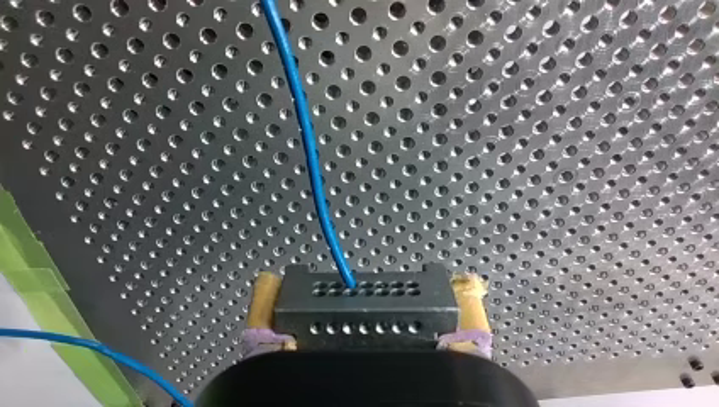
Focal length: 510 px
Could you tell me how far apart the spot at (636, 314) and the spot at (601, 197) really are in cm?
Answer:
14.0 centimeters
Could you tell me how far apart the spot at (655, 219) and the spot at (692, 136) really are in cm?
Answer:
6.7 centimeters
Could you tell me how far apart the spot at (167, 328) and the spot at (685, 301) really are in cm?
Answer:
42.5 centimeters
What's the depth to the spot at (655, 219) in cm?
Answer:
35.7 centimeters
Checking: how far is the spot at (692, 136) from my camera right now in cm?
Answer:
31.3 centimeters
